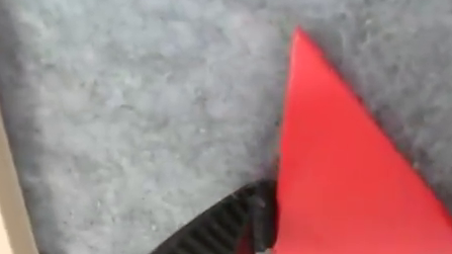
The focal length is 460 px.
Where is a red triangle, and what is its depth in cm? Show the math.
Location: (365, 229)
Edges: (277, 196), (445, 209)
Size in pixels = √((445 − 277)² + (209 − 196)²) = 169 px
Actual size ≈ 4.0 cm
Depth = focal length × actual size ÷ size in pixels = 460 × 4.0 ÷ 169 = 10.9 cm
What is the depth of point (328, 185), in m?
0.110
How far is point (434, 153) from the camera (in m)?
0.113
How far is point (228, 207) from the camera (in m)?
0.107
